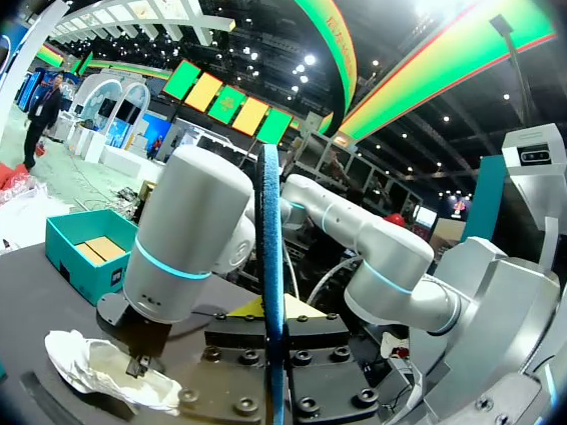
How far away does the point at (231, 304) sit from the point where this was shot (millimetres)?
It's 830 millimetres away.
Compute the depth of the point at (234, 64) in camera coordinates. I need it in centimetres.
About 562.3 centimetres from the camera.
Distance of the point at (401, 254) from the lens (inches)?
Depth: 12.7 inches.
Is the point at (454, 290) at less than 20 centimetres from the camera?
nope
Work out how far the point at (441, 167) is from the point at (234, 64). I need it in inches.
Around 314.1 inches, point to point.
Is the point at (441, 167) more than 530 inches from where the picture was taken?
nope
